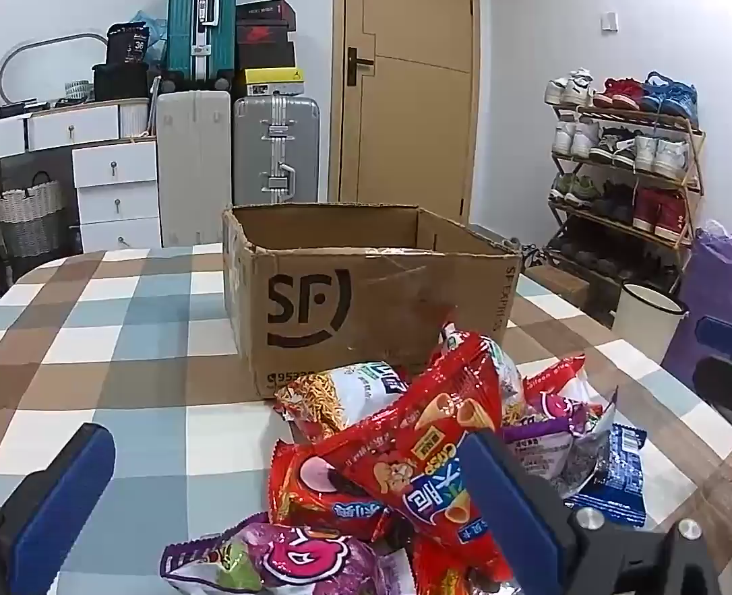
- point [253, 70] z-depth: 198.8 centimetres.
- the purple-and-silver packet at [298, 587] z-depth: 13.3 centimetres.
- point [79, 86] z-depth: 185.2 centimetres.
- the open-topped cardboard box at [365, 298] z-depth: 33.7 centimetres.
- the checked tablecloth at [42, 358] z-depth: 34.6 centimetres.
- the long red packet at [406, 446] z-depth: 20.5 centimetres.
